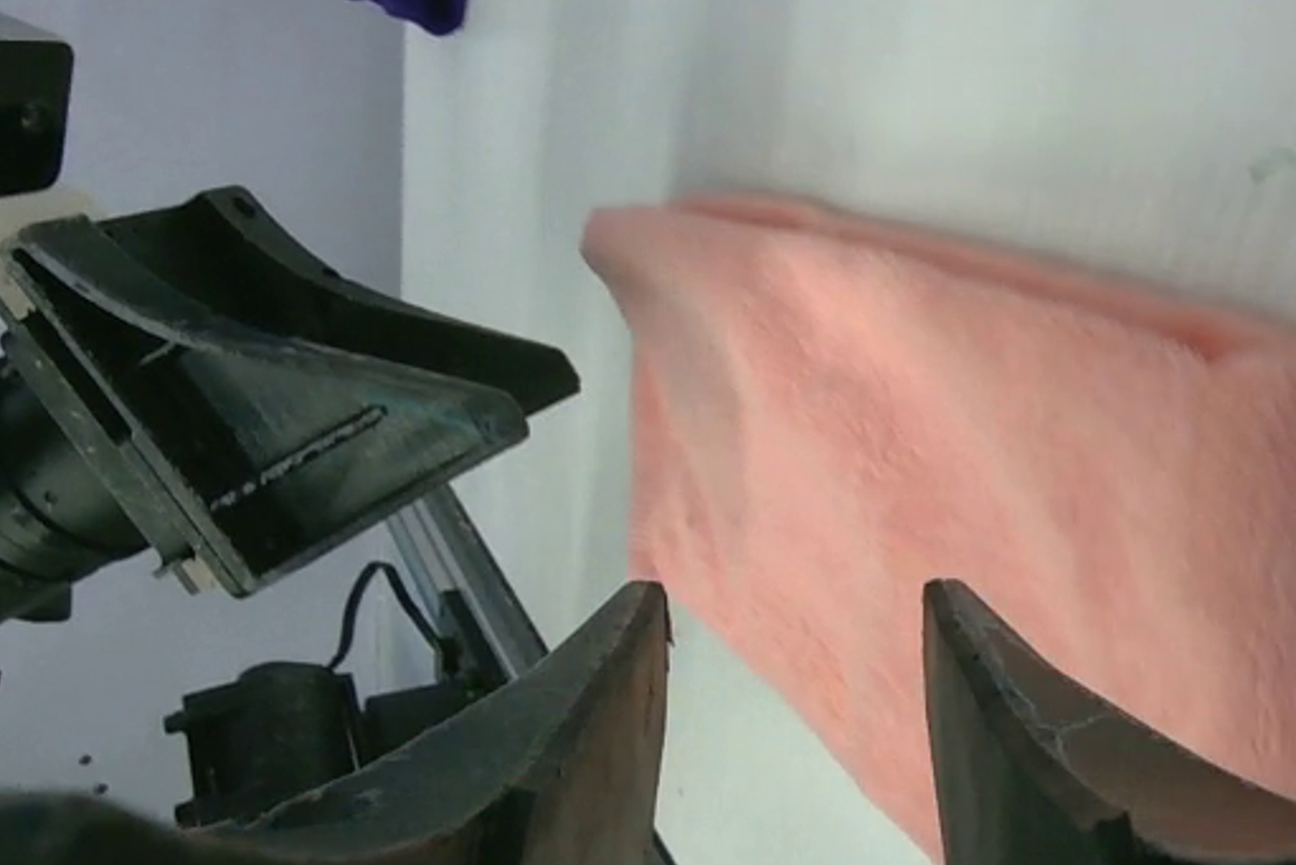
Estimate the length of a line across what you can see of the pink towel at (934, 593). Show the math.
Physical span ≈ 13.5 cm
Edges: (890, 814), (1002, 254)
Span in pixels = sqrt((1002 - 890)^2 + (814 - 254)^2) = 571 px
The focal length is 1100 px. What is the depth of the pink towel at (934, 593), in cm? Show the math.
Distance from the camera = focal length * physical span / span in pixels = 1100 * 13.5 / 571 = 26.0 cm
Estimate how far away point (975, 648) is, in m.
0.113
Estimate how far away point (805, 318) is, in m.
0.267
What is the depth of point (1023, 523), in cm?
22.4
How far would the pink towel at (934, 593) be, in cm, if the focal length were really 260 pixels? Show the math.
Distance from the camera = focal length * physical span / span in pixels = 260 * 13.5 / 571 = 6.1 cm
